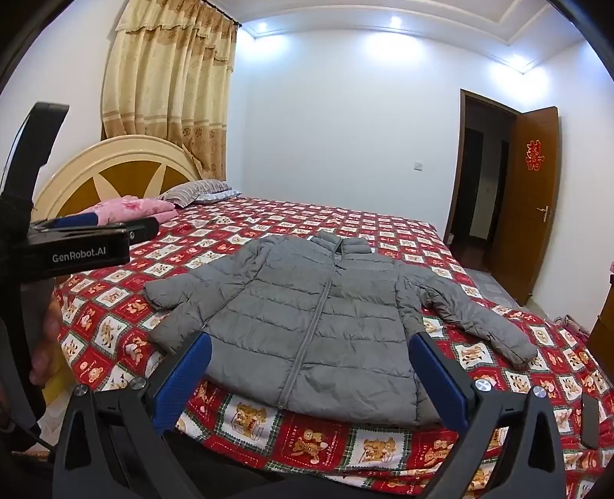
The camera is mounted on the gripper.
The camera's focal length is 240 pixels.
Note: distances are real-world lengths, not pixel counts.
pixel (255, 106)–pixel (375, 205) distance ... 188 centimetres
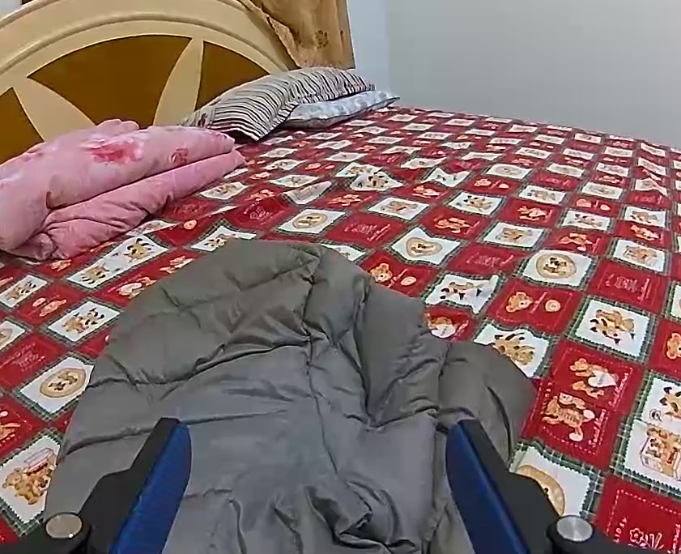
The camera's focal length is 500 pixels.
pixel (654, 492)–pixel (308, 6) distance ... 210 centimetres
